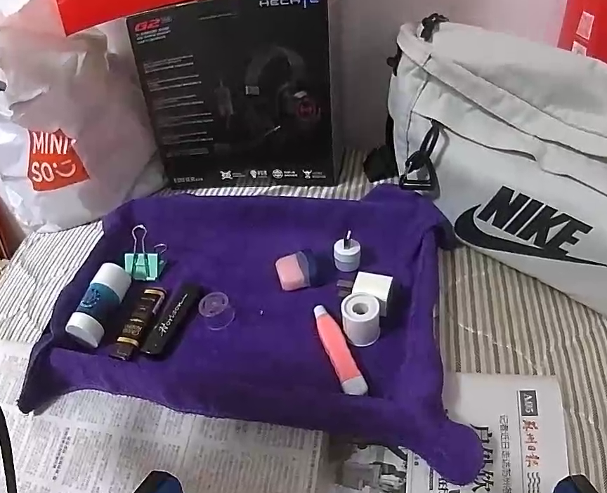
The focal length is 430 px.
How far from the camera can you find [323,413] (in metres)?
0.26

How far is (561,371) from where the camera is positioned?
0.29m

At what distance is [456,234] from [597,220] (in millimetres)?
136

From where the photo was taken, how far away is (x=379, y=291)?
330 mm

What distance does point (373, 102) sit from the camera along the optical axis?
52.0 cm

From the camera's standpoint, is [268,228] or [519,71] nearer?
[519,71]

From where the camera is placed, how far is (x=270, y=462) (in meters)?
0.27

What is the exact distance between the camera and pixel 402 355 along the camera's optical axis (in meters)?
0.31

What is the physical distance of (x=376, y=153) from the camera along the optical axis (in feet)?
1.66

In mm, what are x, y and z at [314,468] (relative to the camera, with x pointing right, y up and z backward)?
(4, -146, -259)

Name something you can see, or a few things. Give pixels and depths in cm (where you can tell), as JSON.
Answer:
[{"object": "white-and-blue bottle", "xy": [98, 303], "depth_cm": 35.9}, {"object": "pink pen", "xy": [340, 349], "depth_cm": 31.0}, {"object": "tape roll", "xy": [360, 317], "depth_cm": 30.9}, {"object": "purple cloth", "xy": [246, 380]}]

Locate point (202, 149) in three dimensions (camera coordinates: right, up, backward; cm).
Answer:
(-11.9, 11.8, -49.3)

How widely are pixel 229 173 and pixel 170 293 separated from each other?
17.7cm

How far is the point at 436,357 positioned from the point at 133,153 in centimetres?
41.4

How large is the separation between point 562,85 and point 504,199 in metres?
0.12

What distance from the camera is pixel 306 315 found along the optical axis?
353mm

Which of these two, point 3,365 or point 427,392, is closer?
point 427,392
